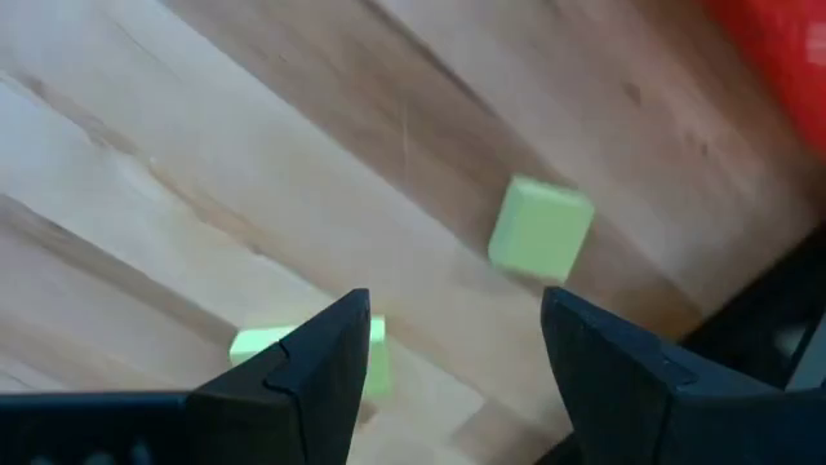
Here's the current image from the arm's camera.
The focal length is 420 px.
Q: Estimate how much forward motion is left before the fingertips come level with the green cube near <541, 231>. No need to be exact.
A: about 0.06 m
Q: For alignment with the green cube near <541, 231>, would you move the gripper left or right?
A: right
